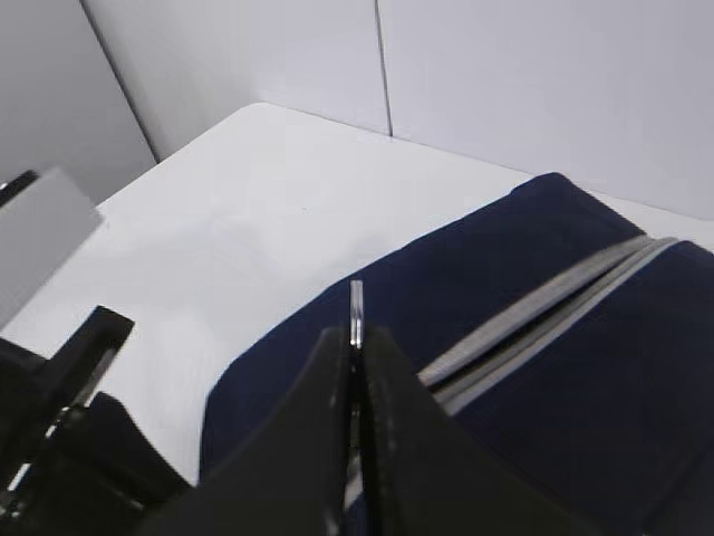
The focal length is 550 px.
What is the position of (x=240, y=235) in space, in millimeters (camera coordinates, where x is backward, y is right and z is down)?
(-612, -133, -14)

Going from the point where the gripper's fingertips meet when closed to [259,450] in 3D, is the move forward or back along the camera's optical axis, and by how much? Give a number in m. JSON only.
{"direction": "back", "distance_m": 0.048}

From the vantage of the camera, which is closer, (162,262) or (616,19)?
(616,19)

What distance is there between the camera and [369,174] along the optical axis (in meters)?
0.670

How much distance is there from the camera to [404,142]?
27.86 inches

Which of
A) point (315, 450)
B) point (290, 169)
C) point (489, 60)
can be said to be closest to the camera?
point (315, 450)

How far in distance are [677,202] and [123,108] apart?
3.500 feet

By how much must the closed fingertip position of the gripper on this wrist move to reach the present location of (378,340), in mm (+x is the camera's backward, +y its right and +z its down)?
(13, 5, -7)

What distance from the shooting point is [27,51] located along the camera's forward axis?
0.983 meters

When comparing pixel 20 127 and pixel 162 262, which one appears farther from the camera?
pixel 20 127

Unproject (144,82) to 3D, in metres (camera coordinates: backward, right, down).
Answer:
(-1.075, -0.419, -0.323)

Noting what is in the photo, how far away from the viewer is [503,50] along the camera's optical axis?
21.90 inches

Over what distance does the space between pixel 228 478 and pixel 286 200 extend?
1.957 ft

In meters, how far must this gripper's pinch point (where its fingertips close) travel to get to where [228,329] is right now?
0.407

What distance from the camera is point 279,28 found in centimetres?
73.6

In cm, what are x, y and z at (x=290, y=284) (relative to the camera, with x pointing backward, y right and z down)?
(-54.5, -6.9, 3.6)

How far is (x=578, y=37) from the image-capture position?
0.502 m

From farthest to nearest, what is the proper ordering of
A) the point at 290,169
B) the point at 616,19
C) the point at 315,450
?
1. the point at 290,169
2. the point at 616,19
3. the point at 315,450

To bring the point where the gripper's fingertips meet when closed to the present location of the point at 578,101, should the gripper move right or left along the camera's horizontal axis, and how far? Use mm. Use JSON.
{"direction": "right", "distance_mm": 215}

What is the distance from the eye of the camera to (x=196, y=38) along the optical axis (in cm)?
87.2

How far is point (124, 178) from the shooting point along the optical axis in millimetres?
1232

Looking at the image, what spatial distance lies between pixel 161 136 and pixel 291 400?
47.51 inches

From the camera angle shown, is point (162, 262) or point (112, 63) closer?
point (162, 262)

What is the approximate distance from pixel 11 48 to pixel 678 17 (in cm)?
101.8

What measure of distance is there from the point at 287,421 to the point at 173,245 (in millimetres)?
563

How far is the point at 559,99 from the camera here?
550 millimetres

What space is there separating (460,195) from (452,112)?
105 millimetres
